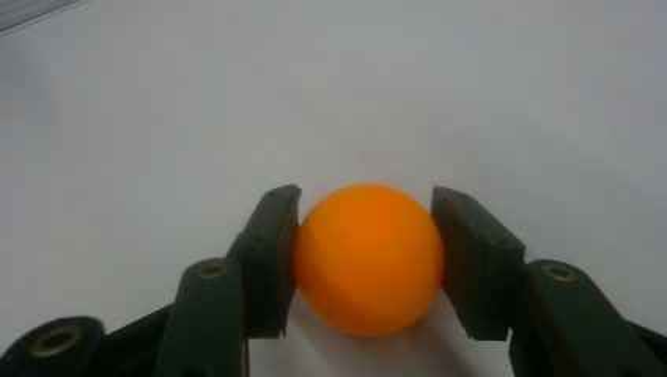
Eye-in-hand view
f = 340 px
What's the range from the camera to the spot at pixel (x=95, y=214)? 13.2 centimetres
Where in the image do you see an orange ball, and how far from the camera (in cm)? (x=367, y=256), 7.1 centimetres
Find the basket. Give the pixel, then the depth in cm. No basket in view, so I can't say.
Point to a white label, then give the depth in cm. I can't see the white label here.
